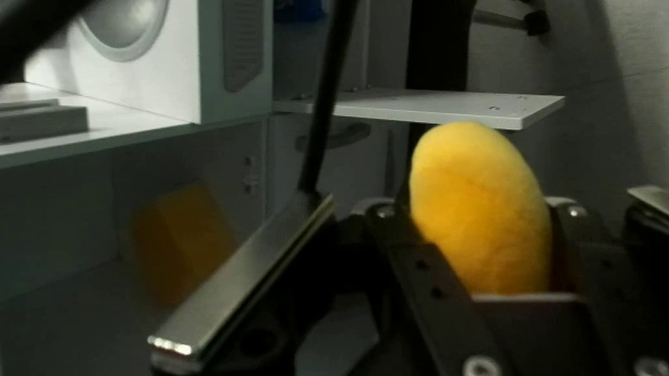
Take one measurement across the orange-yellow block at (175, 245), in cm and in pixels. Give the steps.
Real size: about 11.2 cm
Edge pixels: (138, 267), (222, 220)
Size in pixels = sqrt((222 - 138)^2 + (267 - 220)^2) = 96 px
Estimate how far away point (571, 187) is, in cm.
114.7
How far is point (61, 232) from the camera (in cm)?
57.7
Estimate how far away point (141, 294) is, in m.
0.58
